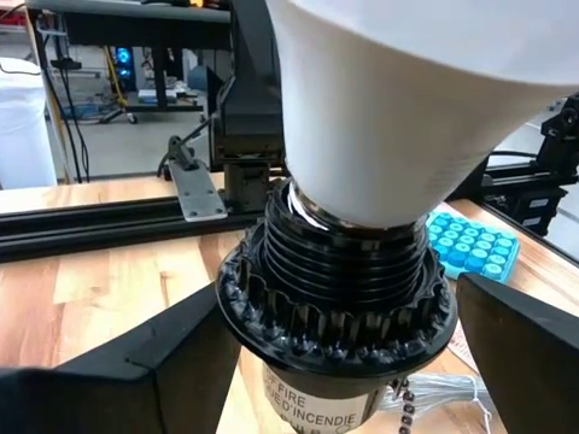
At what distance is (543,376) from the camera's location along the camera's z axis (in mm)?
68

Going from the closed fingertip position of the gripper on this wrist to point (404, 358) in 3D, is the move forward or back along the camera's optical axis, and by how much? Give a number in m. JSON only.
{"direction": "back", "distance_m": 0.031}

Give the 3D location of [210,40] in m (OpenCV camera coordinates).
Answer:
(-0.139, -0.314, 0.705)

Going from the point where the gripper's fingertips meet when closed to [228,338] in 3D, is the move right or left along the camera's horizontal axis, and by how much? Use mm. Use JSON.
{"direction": "left", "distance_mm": 32}

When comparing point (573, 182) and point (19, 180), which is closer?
point (573, 182)

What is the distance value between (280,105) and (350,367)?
383mm

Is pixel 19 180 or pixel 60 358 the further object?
pixel 19 180

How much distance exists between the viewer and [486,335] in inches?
3.43

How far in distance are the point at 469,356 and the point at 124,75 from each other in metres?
3.904

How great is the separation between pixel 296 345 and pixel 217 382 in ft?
0.069

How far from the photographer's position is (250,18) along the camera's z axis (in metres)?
0.387

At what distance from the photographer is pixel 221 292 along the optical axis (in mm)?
88

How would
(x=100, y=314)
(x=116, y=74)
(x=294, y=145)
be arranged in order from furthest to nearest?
(x=116, y=74)
(x=100, y=314)
(x=294, y=145)

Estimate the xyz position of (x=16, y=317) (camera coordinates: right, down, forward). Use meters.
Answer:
(-0.234, 0.087, 0.350)

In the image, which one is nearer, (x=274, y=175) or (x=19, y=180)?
(x=274, y=175)

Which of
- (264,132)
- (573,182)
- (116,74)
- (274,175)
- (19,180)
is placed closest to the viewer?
(264,132)

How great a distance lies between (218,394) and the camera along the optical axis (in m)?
0.085

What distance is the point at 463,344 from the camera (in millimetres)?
343

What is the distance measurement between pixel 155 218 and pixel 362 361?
44.3 cm

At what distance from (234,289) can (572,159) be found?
0.814 metres

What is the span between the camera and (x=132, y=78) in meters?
3.580

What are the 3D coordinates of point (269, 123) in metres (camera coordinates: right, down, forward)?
(-0.021, -0.101, 0.428)

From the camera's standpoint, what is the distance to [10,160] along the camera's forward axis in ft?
6.461

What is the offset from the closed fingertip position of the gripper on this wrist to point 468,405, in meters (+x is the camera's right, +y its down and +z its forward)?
(0.120, 0.126, 0.181)

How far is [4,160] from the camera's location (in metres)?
1.969

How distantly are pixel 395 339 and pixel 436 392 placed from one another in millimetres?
249

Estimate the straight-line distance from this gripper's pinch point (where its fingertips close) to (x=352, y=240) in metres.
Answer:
0.038
